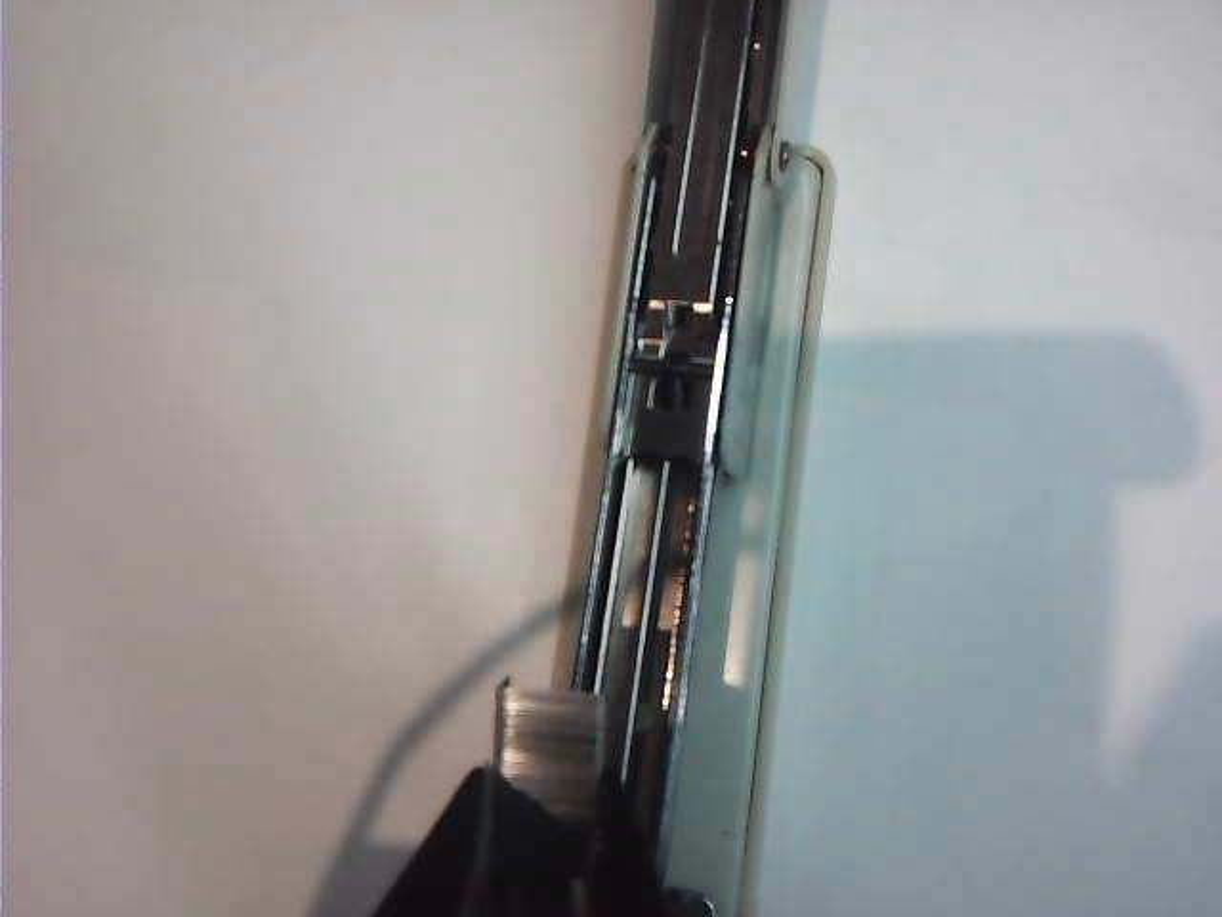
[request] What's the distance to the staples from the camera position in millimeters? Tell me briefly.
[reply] About 100 millimeters from the camera.
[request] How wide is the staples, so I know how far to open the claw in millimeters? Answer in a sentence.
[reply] That'd be about 12 millimeters.
